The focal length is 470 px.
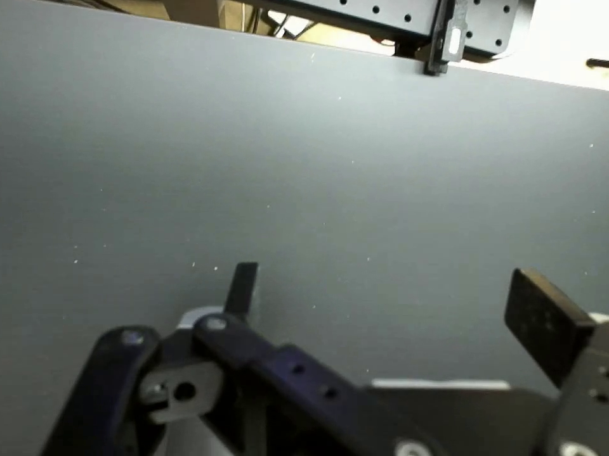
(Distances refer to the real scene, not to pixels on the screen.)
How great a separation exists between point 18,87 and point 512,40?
42.4cm

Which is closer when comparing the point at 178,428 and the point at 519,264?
the point at 178,428

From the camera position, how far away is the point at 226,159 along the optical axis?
412 mm

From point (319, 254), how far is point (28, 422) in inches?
12.13

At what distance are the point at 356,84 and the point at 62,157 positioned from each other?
262 mm

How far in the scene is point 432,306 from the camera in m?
0.467

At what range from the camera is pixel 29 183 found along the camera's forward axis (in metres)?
0.389

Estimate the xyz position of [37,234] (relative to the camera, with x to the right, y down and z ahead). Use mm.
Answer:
(-230, 6, 397)

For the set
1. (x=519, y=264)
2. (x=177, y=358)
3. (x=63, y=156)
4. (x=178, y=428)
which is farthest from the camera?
(x=519, y=264)

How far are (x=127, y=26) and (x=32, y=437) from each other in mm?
378

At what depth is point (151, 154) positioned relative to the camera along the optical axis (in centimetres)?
40.1

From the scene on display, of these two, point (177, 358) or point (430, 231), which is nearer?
point (177, 358)

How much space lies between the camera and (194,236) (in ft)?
1.373

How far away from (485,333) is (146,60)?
1.364ft

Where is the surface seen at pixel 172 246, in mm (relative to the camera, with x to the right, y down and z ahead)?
(-118, 17, 417)

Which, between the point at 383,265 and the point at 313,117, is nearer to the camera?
the point at 313,117

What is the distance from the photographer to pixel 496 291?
1.561 feet

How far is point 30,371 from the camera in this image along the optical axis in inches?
16.37

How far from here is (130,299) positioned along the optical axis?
16.49 inches

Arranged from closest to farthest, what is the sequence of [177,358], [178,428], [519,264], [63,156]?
1. [177,358]
2. [63,156]
3. [178,428]
4. [519,264]

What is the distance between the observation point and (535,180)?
463mm

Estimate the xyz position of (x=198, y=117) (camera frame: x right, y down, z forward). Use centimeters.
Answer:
(-9.2, -9.6, 40.3)

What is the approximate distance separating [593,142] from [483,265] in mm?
163
